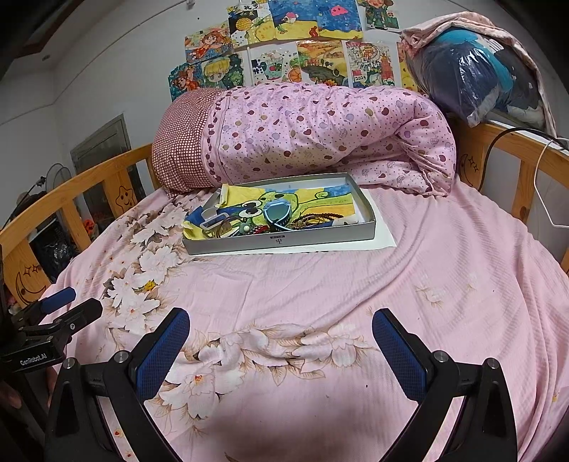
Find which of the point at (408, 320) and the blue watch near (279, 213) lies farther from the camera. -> blue watch near (279, 213)
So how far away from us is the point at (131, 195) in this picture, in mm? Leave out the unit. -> 639
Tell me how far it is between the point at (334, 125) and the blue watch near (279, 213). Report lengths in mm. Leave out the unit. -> 250
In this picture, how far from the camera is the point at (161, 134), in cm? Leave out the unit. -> 61.2
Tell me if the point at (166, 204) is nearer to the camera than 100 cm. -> Yes
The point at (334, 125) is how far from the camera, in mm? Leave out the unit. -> 439
